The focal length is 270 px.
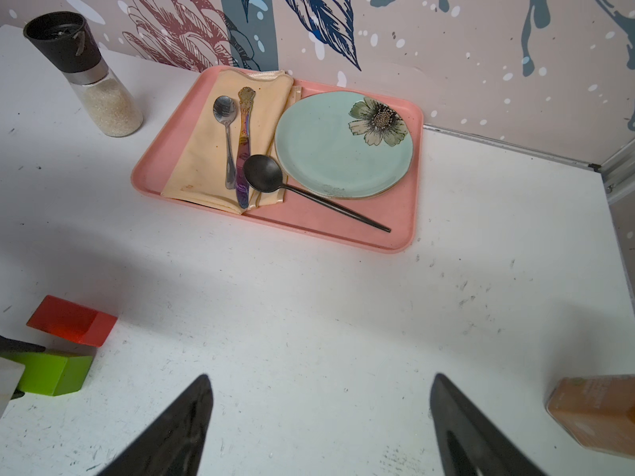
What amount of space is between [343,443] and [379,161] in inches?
12.46

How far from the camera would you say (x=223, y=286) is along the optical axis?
0.31 m

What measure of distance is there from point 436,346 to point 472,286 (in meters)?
0.09

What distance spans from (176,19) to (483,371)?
25.58 inches

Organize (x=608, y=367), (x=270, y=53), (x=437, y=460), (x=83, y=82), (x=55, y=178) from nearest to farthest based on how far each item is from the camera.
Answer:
(x=437, y=460) → (x=608, y=367) → (x=83, y=82) → (x=55, y=178) → (x=270, y=53)

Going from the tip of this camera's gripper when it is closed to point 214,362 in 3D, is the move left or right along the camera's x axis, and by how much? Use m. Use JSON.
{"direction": "left", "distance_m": 0.106}

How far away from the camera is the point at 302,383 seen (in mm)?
267

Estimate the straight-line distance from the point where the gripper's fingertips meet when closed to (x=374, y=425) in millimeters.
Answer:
201

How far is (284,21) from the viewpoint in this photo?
1.337 ft

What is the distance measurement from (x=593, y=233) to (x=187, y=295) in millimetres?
521

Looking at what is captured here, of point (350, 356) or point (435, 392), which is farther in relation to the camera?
point (350, 356)

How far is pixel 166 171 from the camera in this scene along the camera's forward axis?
1.237 ft

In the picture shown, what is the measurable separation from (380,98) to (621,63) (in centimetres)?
29.9

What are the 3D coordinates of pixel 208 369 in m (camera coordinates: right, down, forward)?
(-0.109, 0.123, 0.271)

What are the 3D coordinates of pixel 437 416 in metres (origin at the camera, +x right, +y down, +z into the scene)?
(0.041, 0.056, 0.090)

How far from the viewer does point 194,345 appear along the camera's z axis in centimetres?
28.1

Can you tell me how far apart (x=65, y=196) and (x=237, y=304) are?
27.9 centimetres

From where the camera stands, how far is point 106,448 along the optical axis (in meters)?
0.24

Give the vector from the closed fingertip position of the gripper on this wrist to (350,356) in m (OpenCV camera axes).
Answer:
(0.032, 0.065, 0.183)

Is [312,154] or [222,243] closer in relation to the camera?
[222,243]

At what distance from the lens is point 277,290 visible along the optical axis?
1.013 feet

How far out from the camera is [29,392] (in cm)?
23.5

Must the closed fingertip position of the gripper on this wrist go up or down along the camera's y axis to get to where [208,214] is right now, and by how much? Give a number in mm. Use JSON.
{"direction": "up", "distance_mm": 79}

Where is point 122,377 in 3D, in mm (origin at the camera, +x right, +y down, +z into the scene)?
(-191, 128, 267)

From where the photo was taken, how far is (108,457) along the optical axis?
0.24 m

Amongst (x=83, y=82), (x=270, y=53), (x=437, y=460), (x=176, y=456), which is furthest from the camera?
(x=270, y=53)
